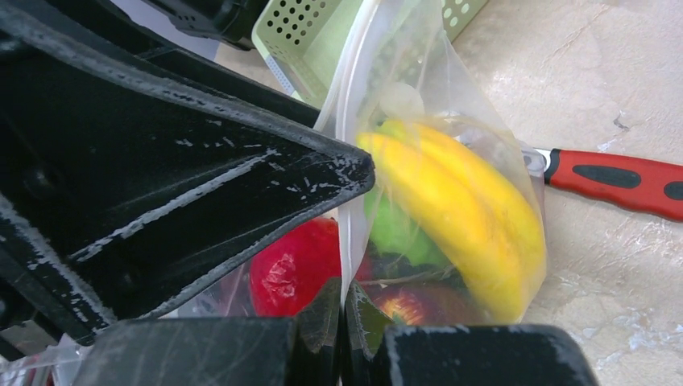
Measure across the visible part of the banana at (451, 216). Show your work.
Actual size ~ 3.3 cm
Edge pixels: (429, 235), (477, 195)
Apparent size = sqrt((477 - 429)**2 + (235 - 195)**2) = 62 px
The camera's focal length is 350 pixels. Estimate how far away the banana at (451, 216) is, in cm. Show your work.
Distance from the camera = focal length * actual size / apparent size = 350 * 3.3 / 62 = 18.6 cm
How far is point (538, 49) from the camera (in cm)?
30.6
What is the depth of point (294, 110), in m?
0.13
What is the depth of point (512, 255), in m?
0.19
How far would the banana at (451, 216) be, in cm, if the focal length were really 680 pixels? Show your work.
Distance from the camera = focal length * actual size / apparent size = 680 * 3.3 / 62 = 36.2 cm
